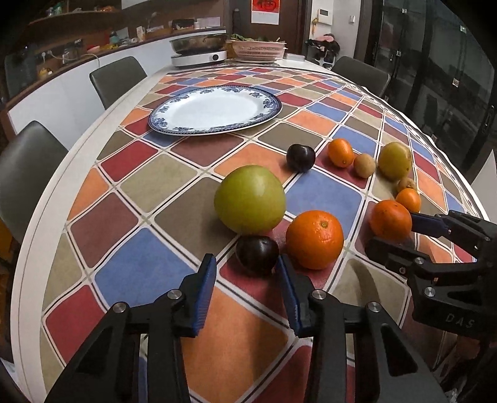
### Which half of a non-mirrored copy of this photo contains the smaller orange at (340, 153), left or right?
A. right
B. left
A. right

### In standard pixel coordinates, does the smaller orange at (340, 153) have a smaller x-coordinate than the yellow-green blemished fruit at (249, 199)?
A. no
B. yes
A. no

